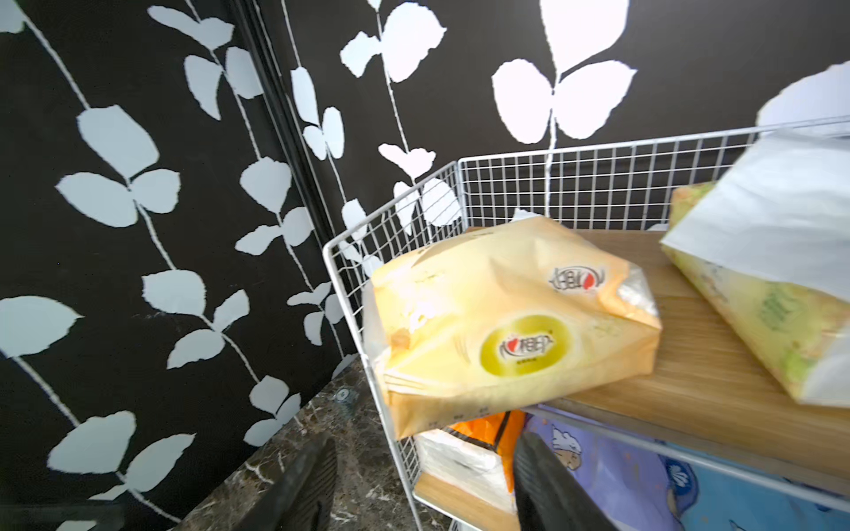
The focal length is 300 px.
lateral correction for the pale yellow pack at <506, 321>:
Right
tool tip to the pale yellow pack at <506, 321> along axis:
3.5 centimeters
